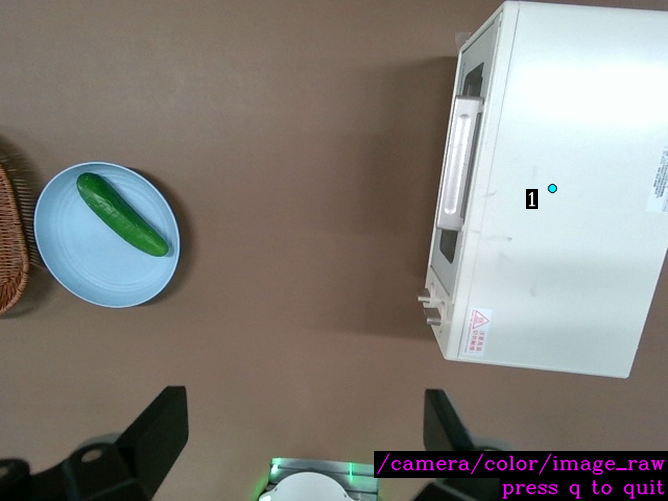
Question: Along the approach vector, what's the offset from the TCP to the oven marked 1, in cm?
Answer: In the gripper's forward direction, the gap from the tips to the oven marked 1 measures 24.7cm.

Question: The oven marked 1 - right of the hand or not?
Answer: Yep

